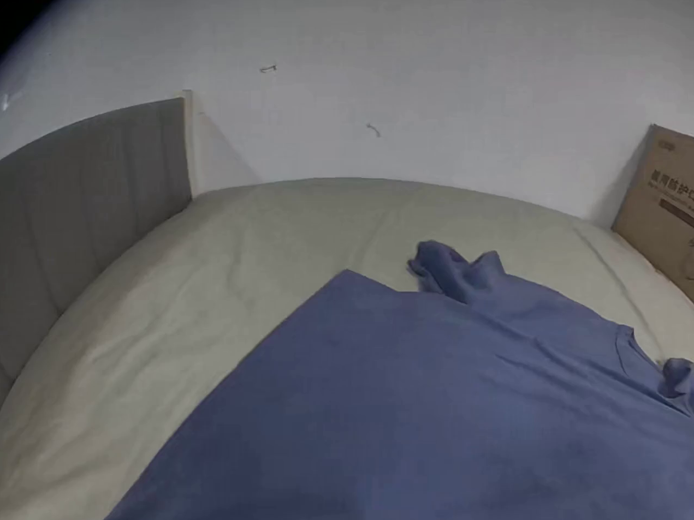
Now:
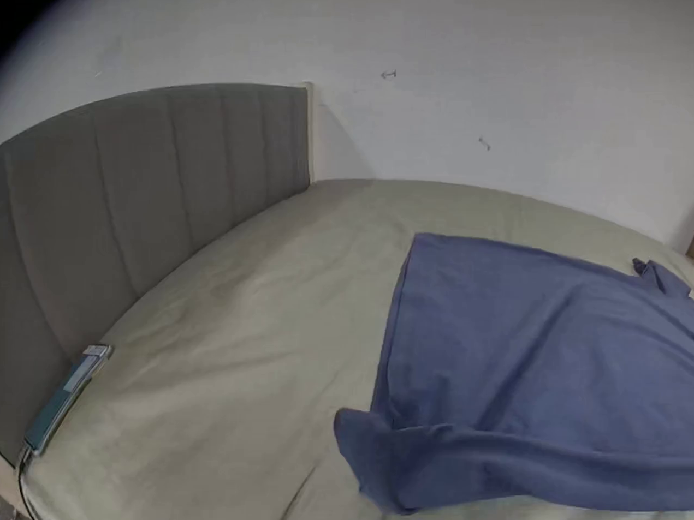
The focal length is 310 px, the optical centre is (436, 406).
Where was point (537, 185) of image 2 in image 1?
[433, 169]
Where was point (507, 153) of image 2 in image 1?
[398, 138]
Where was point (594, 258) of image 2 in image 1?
[477, 252]
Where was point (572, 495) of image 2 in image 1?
out of view
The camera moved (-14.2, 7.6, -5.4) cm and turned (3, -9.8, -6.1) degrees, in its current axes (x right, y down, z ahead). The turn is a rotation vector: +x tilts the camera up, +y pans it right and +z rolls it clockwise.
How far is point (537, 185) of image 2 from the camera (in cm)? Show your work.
In image 1: (433, 169)
Lens distortion: too large to triangulate
Depth: about 85.3 cm
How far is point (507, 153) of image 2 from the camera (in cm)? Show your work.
In image 1: (398, 138)
Lens distortion: too large to triangulate
Depth: about 78.2 cm
